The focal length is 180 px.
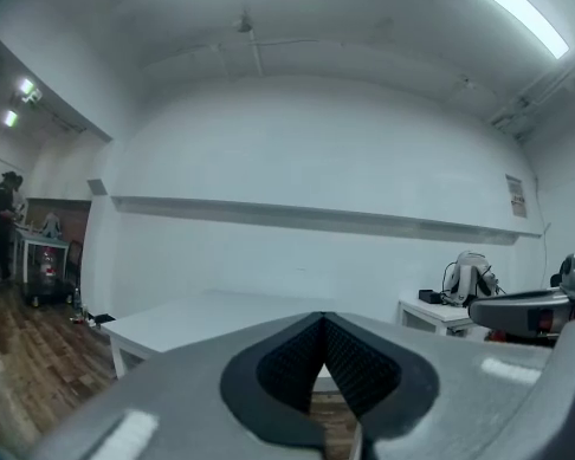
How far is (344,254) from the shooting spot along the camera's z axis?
1.36 meters

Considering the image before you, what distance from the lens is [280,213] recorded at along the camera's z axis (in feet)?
4.80

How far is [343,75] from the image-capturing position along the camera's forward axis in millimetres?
1446

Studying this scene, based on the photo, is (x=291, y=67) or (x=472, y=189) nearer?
(x=472, y=189)

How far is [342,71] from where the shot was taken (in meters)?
1.41

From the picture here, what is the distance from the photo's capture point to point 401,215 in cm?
122.0

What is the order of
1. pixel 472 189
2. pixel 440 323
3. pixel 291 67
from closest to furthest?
pixel 440 323
pixel 472 189
pixel 291 67

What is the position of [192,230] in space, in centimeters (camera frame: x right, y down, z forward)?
(-83.6, 0.3, 152.5)

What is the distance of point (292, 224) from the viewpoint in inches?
56.69

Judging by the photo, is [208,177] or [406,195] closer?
[406,195]

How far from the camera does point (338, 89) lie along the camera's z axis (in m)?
1.46

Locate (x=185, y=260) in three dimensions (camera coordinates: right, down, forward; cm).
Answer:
(-89.3, 26.6, 149.1)

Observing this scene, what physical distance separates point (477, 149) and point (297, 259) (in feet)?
7.68

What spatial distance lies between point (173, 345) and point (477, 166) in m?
2.69

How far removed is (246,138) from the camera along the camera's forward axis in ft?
4.77

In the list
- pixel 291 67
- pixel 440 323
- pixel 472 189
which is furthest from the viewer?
pixel 291 67

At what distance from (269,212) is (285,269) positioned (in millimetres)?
477

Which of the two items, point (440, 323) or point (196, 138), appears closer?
point (440, 323)

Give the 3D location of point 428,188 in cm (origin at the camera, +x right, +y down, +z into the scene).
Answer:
(121.1, -36.2, 122.6)

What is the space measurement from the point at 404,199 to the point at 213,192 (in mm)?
1541

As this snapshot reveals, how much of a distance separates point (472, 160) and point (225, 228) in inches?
101.87

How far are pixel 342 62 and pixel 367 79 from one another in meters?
0.34

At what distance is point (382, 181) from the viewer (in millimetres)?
1278
